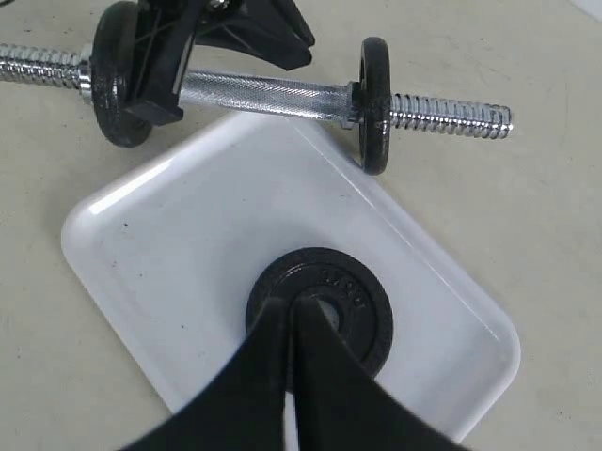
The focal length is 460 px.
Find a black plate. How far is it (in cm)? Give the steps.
Location: (367, 315)
Opposite edges: (256, 280), (393, 326)
Size in pixels = sqrt((393 - 256)^2 + (326 - 280)^2) = 145 px
Physical size ≈ 9.0 cm
Depth = focal length * physical size / size in pixels = 460 * 9.0 / 145 = 28.6 cm
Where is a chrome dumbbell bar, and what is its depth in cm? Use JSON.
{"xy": [263, 92], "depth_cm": 29.7}
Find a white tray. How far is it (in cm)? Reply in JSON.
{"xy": [188, 245], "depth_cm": 30.6}
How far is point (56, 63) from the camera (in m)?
0.289
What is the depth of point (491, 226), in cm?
33.8
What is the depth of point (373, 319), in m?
0.290
